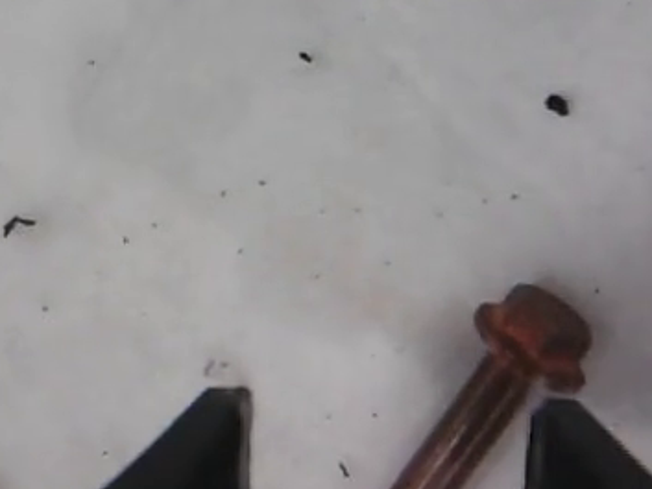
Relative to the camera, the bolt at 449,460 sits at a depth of 157 millimeters.
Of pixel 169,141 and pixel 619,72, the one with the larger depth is pixel 169,141.
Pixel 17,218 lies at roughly 190 millimeters from the camera.
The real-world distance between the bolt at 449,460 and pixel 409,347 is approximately 21 millimeters.
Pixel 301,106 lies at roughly 167 millimeters from the camera.
